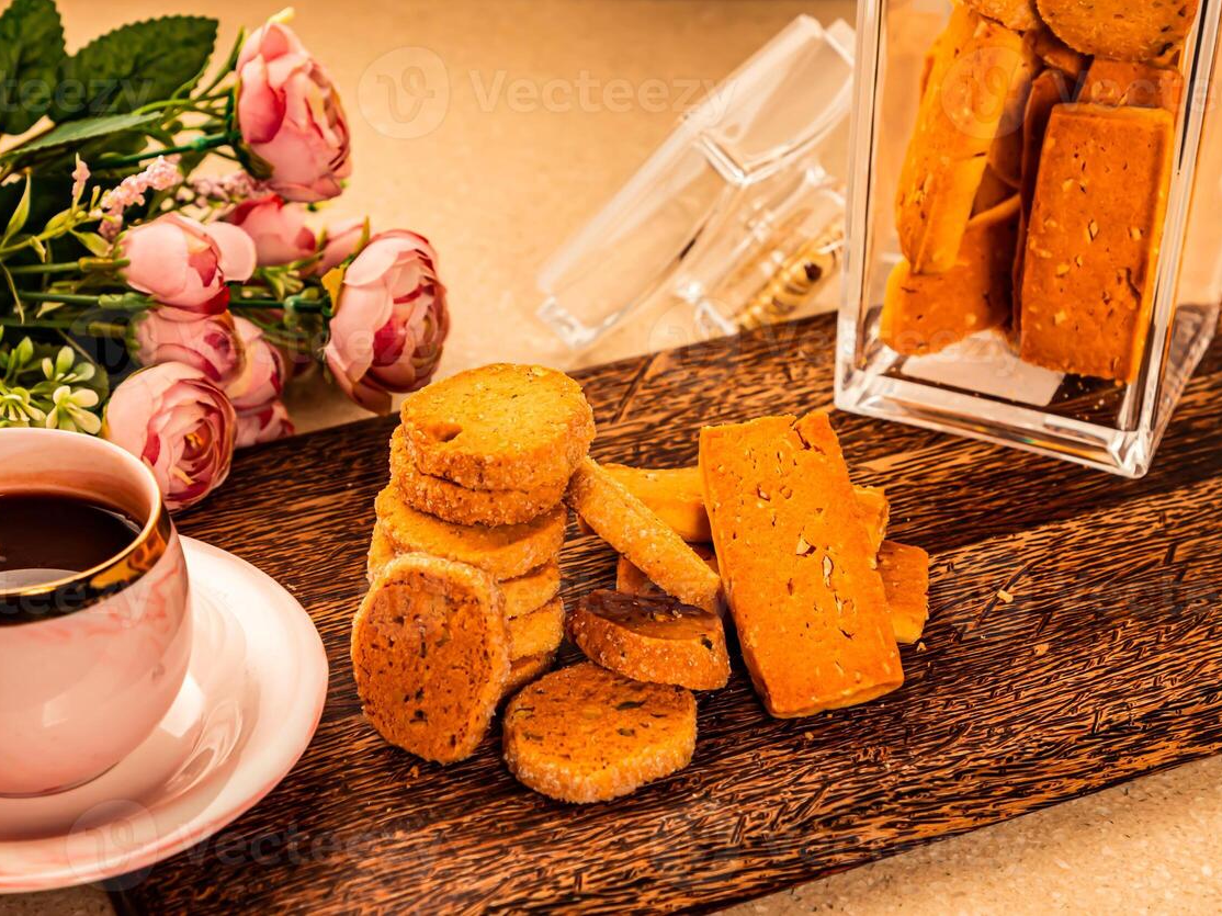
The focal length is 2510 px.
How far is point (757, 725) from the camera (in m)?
0.606
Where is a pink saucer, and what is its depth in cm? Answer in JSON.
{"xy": [57, 824], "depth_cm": 55.7}
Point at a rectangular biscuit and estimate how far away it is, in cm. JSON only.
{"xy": [795, 563], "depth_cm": 62.1}
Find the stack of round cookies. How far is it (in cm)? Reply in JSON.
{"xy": [468, 554], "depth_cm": 59.2}
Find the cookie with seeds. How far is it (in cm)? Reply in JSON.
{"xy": [430, 655], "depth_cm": 59.0}
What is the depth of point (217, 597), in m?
0.618
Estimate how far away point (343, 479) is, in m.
0.706
